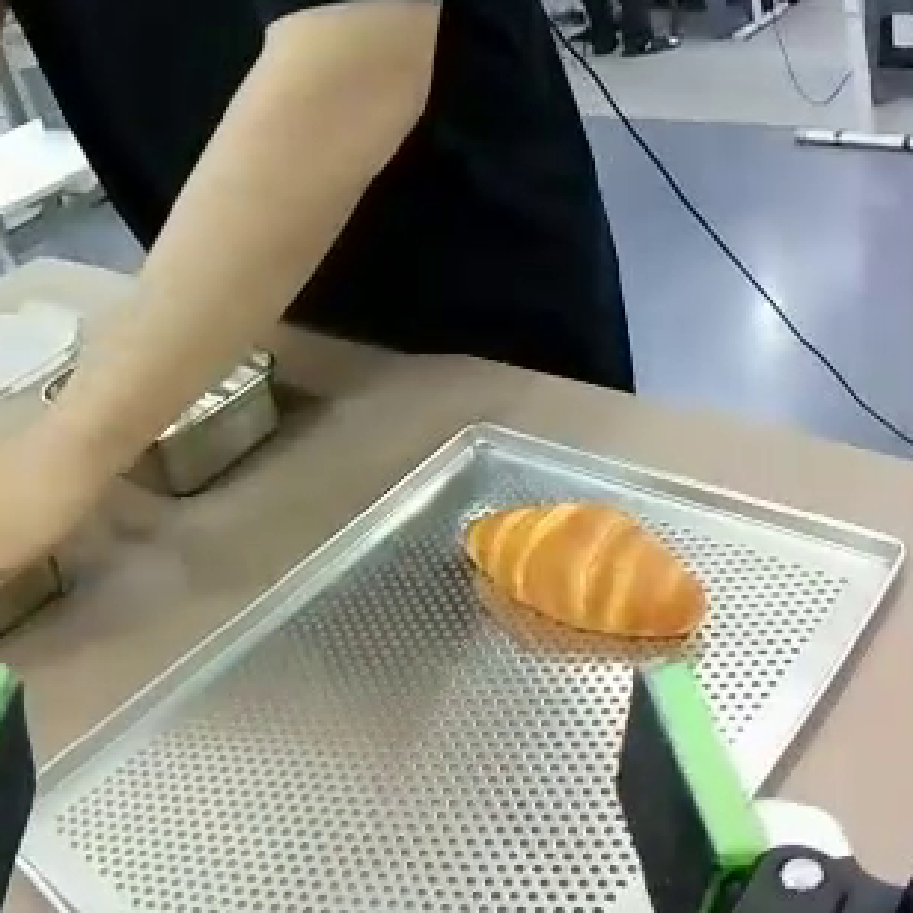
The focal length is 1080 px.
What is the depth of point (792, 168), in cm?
306.5
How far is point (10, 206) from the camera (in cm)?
162.6
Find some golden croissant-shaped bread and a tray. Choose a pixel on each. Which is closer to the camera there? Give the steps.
Golden croissant-shaped bread: pixel (578, 563), depth: about 52.3 cm
Tray: pixel (340, 843), depth: about 46.2 cm
Depths: 46.2 < 52.3
Answer: tray
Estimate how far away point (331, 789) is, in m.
0.492
